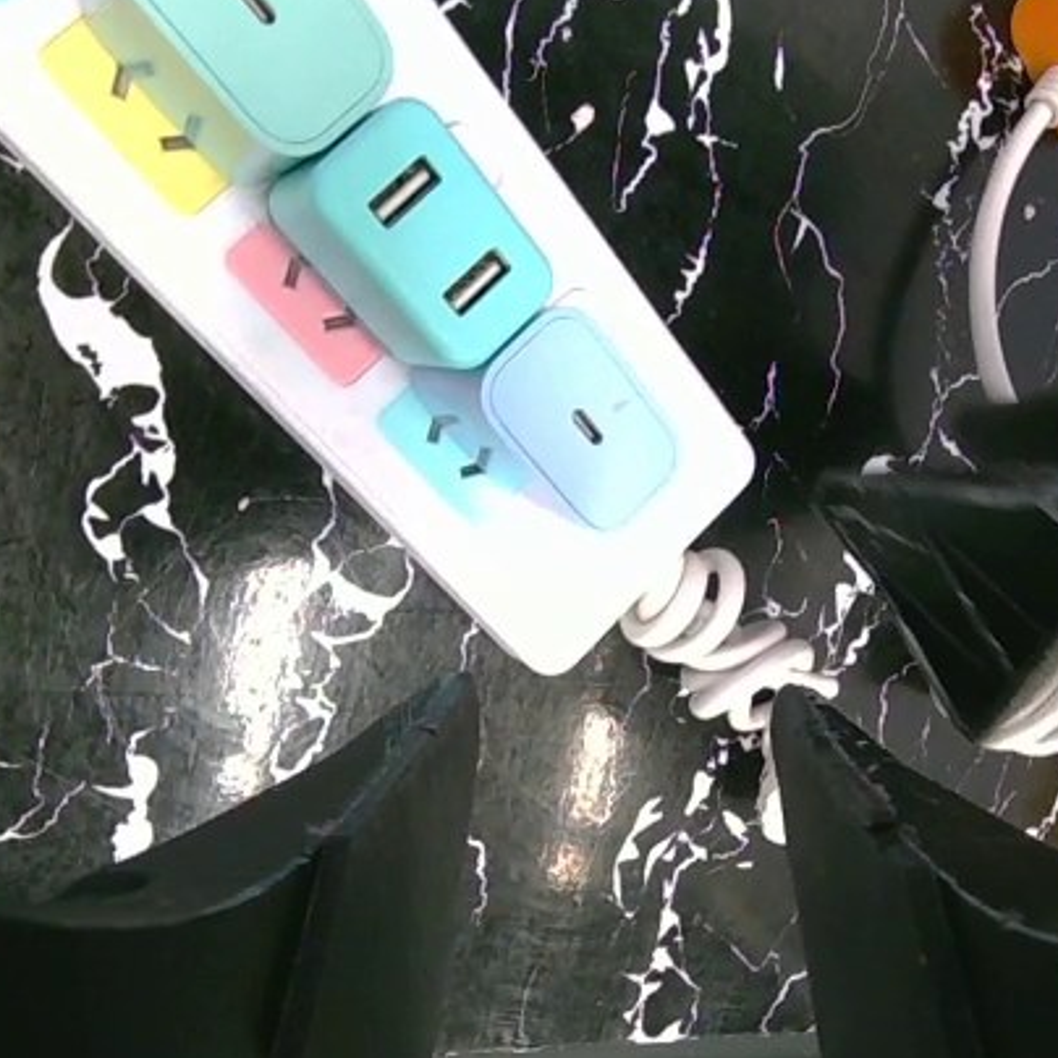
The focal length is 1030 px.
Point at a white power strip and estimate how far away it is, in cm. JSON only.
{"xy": [585, 598], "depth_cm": 24.3}
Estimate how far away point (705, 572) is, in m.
0.273
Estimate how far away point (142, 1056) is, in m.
0.055
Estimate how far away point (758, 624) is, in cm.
29.7
